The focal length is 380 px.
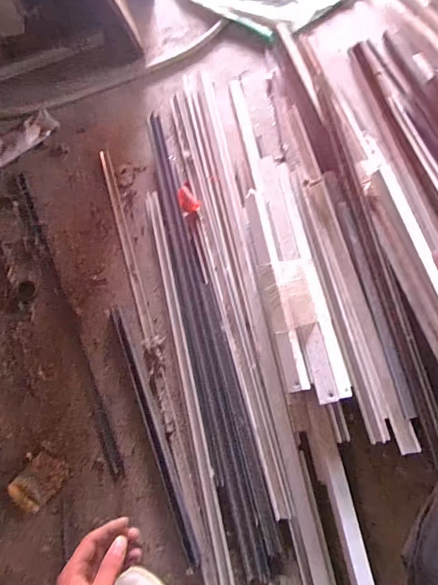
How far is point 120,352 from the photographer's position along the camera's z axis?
753mm

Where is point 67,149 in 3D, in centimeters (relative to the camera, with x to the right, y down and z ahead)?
(-36.8, -34.6, 92.6)

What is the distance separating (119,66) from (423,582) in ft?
4.025

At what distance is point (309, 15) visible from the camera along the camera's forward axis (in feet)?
3.683

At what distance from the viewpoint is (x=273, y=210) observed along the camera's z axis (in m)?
0.709

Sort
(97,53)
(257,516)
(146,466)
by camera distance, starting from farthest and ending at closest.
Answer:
(97,53) > (146,466) > (257,516)

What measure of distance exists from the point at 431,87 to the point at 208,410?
0.951 metres

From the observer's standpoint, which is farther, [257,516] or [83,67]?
[83,67]

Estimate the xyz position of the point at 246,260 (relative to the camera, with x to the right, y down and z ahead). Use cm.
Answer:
(5.7, -6.7, 79.9)

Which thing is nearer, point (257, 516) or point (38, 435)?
point (257, 516)

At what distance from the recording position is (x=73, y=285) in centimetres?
79.6

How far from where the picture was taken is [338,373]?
2.024 ft

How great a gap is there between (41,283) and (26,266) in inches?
1.97

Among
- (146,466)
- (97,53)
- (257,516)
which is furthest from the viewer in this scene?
(97,53)

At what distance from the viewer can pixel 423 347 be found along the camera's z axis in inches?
24.99

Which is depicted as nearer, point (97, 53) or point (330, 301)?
point (330, 301)

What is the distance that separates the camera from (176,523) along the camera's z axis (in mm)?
652

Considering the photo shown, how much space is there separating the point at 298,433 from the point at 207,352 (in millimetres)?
217

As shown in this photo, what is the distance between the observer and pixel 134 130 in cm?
94.7

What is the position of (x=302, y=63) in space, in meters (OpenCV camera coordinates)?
(0.179, -0.489, 0.815)

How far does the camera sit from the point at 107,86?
39.31 inches

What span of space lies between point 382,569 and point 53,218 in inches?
36.72

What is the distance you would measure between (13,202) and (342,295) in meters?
0.740
